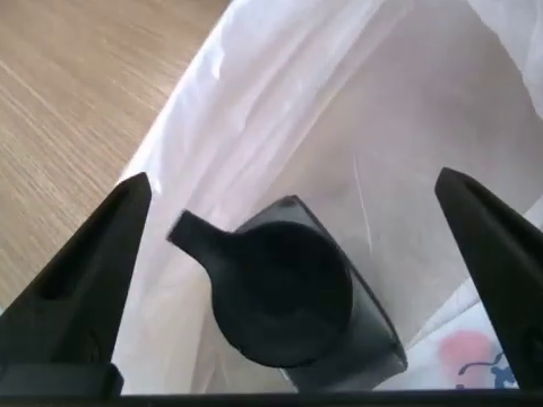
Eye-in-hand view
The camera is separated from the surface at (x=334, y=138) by 203 mm.
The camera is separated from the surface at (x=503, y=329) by 88 mm.
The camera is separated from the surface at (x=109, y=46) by 308 mm.
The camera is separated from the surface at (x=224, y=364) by 201 mm.
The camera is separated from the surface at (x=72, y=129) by 287 mm.
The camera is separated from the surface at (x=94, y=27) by 321 mm.
